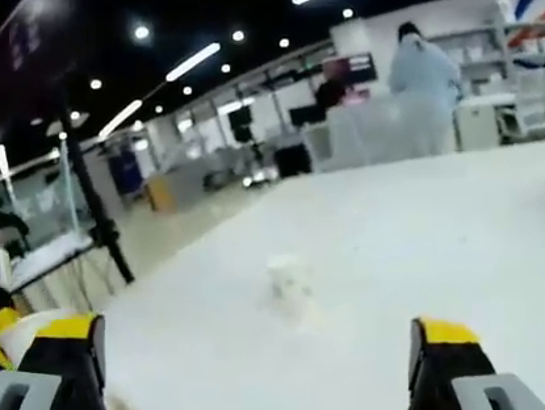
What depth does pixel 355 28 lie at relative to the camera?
13.581ft

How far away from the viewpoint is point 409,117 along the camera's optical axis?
36.84 inches

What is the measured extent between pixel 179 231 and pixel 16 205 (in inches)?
144.80

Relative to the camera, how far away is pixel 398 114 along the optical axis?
95.4 centimetres

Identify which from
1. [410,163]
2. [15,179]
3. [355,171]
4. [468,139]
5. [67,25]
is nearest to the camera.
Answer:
[67,25]

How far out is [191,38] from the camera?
3.591 meters

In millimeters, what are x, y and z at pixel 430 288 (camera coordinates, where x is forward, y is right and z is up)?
(320, 212, -112)

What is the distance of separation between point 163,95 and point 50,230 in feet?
12.012

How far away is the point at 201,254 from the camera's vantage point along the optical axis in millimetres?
694

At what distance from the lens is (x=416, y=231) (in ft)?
1.543

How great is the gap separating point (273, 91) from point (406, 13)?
3136 mm

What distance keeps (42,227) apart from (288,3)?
6.084 meters

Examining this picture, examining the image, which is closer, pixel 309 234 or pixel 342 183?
pixel 309 234

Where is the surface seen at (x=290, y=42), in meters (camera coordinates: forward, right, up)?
(4.770, 0.400, 3.141)

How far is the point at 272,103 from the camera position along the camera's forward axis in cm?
556.2

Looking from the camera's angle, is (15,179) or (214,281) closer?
(214,281)

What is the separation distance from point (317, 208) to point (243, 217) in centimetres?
25.6

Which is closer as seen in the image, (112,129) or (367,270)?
(367,270)

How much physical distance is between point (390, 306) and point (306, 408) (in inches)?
6.63

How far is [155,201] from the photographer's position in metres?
5.013

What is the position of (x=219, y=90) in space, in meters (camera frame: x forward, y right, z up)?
(5.291, -1.050, 2.347)

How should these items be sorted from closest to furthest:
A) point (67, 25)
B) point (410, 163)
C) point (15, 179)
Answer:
point (67, 25) → point (410, 163) → point (15, 179)

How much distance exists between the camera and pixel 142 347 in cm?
36.7
